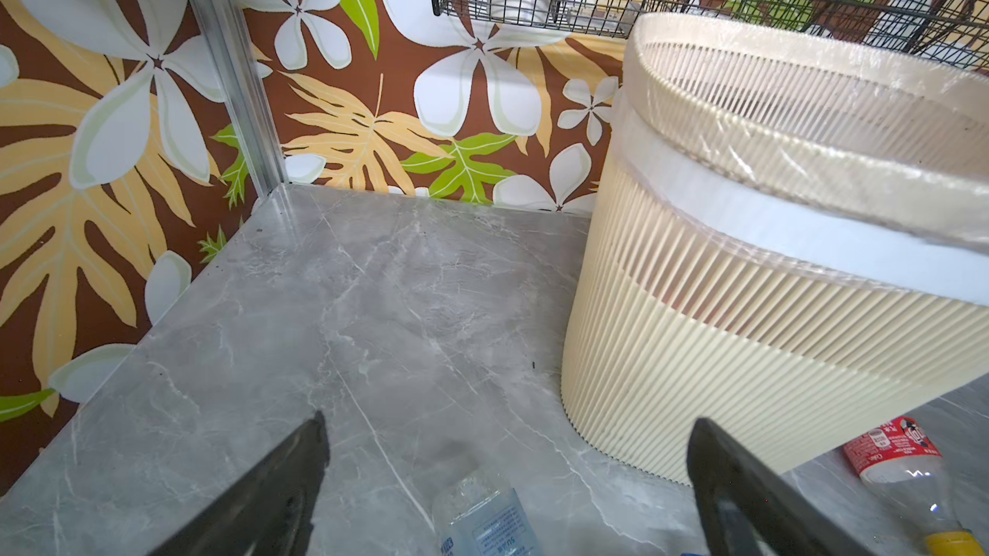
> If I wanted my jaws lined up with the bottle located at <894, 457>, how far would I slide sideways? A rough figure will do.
right 33 cm
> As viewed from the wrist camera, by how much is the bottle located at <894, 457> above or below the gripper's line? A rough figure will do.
down 21 cm
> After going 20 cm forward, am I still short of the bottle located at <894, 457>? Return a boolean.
false
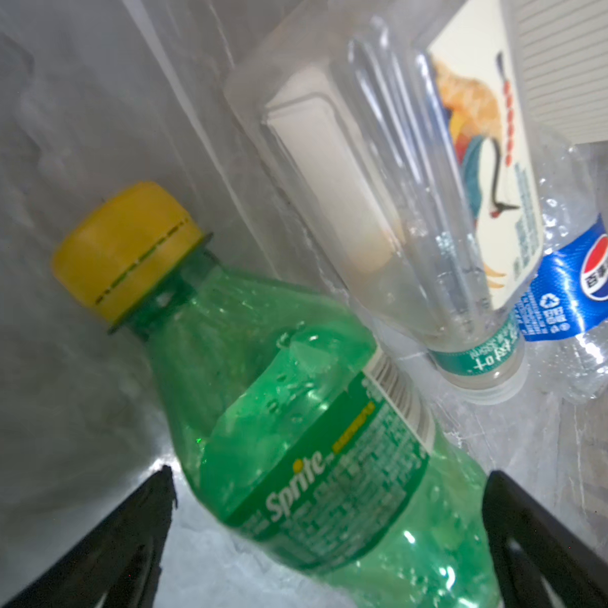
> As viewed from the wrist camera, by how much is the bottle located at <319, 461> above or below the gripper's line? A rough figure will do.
up 2 cm
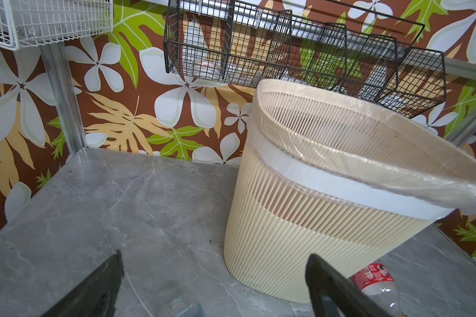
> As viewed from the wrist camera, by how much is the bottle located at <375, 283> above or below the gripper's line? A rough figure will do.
down 26 cm
